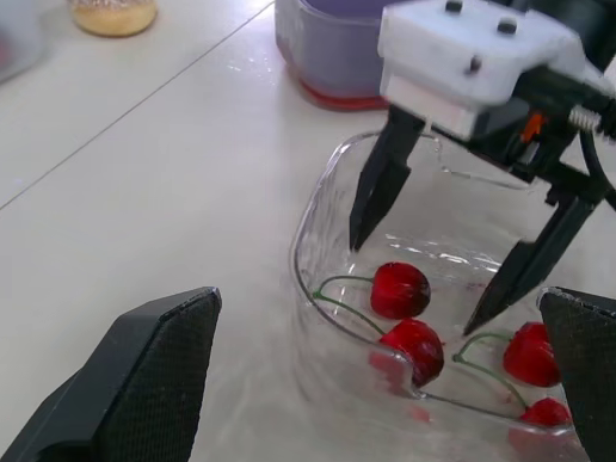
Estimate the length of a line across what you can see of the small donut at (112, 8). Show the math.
Actual span ≈ 7.3 cm
Endpoints: (71, 8), (155, 8)
Span in pixels = 155 - 71 = 84 px
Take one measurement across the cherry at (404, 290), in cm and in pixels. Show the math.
Actual span ≈ 2.9 cm
Endpoints: (371, 290), (429, 290)
Span in pixels = 429 - 371 = 58 px
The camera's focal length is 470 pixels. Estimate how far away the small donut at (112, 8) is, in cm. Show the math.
Distance = focal length · actual span / span in pixels = 470 · 7.3 / 84 = 40.8 cm
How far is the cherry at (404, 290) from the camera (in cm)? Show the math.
Distance = focal length · actual span / span in pixels = 470 · 2.9 / 58 = 23.5 cm
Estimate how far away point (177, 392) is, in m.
0.075
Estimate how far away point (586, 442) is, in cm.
8.1
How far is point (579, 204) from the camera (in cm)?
18.6
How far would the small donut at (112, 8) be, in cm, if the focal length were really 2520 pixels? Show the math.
Distance = focal length · actual span / span in pixels = 2520 · 7.3 / 84 = 219.0 cm
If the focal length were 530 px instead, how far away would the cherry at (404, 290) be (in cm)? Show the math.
Distance = focal length · actual span / span in pixels = 530 · 2.9 / 58 = 26.5 cm
